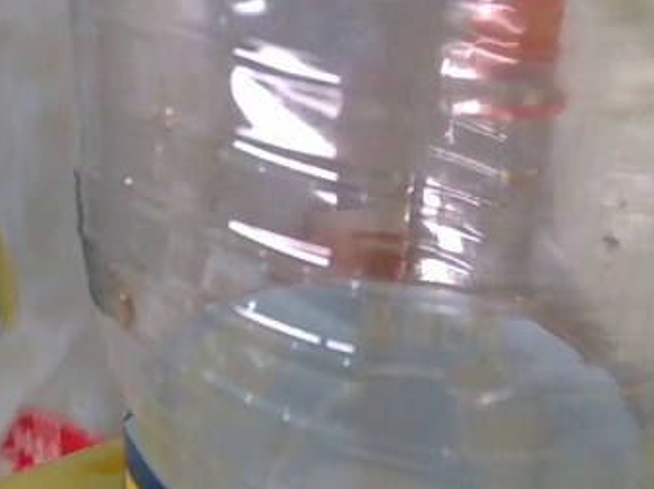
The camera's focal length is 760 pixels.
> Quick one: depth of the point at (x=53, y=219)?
about 47.1 centimetres
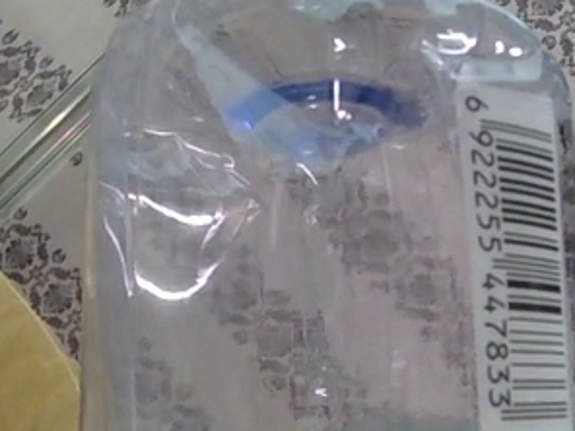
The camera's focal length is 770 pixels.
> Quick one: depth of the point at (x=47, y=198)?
about 77.6 centimetres
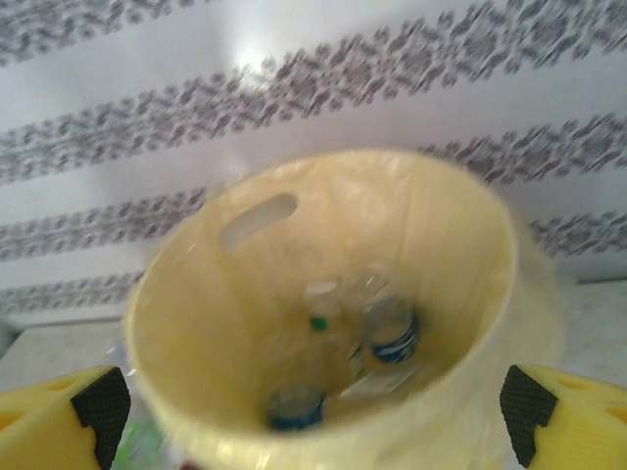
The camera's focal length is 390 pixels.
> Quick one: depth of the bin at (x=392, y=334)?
about 41.9 centimetres
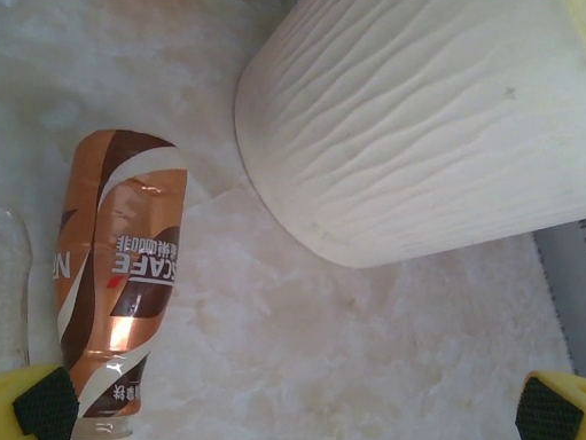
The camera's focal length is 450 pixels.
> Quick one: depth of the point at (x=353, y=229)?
about 31.2 centimetres
